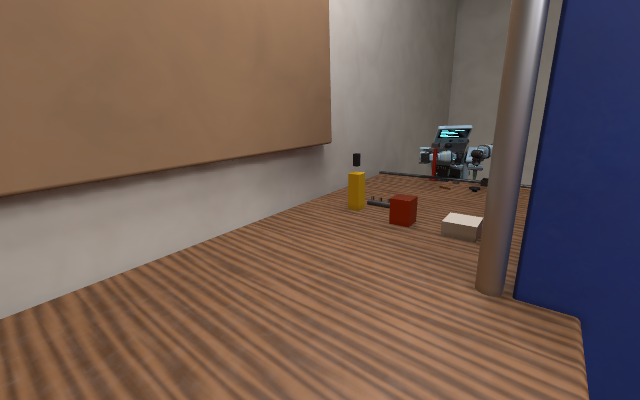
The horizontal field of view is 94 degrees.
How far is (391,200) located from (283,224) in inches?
27.89

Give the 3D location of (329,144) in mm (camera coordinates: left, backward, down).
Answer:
(-86, -2688, -500)

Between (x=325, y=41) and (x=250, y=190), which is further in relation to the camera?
(x=325, y=41)

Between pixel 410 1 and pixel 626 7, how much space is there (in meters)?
3.402

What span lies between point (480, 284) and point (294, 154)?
1.592m

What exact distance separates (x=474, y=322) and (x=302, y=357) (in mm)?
585

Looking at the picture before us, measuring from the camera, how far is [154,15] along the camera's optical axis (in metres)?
1.304

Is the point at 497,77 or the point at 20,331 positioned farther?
the point at 497,77

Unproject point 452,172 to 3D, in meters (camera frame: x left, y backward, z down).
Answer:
(-1.399, -3.146, -0.290)

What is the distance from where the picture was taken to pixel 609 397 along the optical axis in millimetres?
1006

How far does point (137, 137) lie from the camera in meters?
1.320

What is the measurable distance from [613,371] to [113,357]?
1.596 m

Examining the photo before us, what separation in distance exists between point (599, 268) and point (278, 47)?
1.903 m

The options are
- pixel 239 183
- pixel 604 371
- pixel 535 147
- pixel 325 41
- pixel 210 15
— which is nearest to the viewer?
pixel 604 371

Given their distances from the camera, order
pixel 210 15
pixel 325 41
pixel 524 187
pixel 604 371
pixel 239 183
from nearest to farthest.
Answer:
pixel 604 371 → pixel 210 15 → pixel 239 183 → pixel 325 41 → pixel 524 187

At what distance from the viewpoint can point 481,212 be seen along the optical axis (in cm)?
205.8

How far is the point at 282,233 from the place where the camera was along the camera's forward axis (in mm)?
1803

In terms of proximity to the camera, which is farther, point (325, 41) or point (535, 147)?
point (535, 147)

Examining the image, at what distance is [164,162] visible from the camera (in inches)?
56.26

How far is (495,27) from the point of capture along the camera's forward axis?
15.942 ft

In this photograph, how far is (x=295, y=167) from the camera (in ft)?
7.761

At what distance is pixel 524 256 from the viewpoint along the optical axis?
3.474 feet

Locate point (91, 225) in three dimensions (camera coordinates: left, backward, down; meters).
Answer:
(1.021, -1.331, 0.114)
